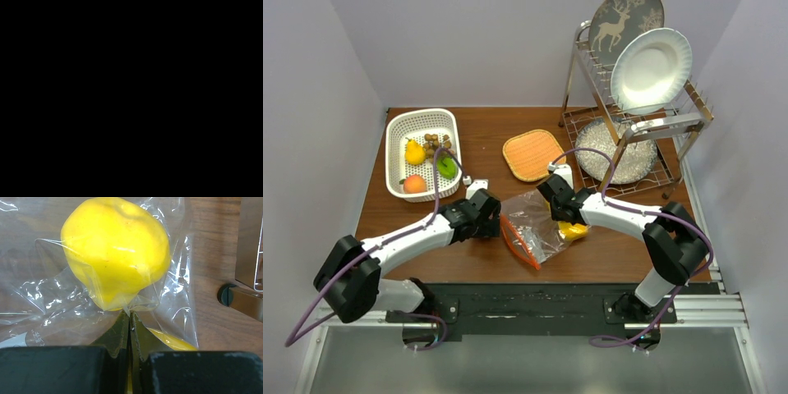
The camera sees the yellow lemon seen at (116, 251) at a depth of 12 cm.
In this image, the depth of pixel (133, 339) is roughly 9 cm.
The distance from the camera to pixel (95, 244) comes out to 12 cm.
